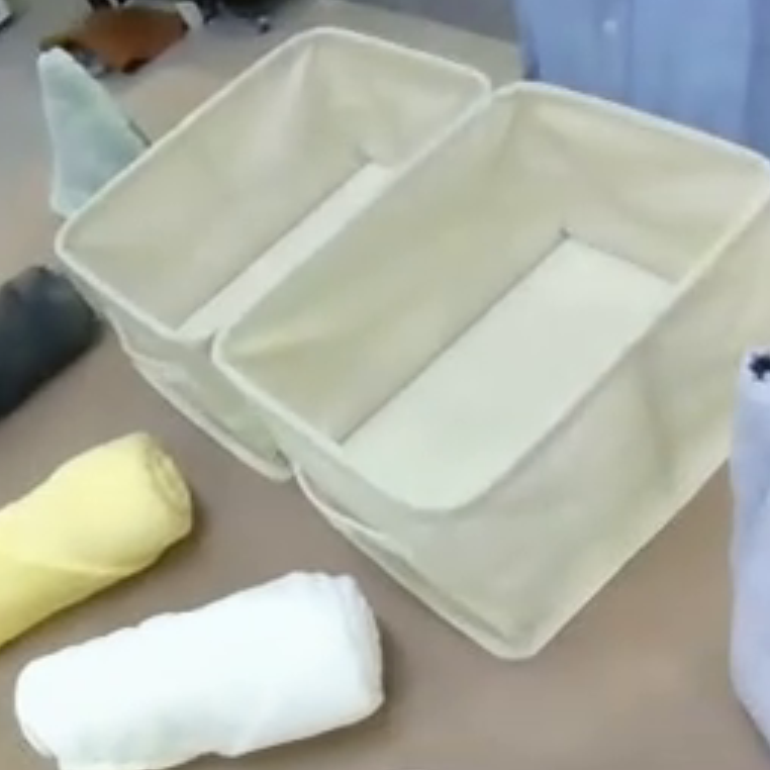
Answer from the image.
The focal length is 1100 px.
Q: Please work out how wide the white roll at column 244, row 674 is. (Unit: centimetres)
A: My estimate is 8cm.
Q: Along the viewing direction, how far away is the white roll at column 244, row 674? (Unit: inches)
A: Its depth is about 23in.
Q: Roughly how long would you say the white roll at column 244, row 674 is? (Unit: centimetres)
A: It's about 21cm long.
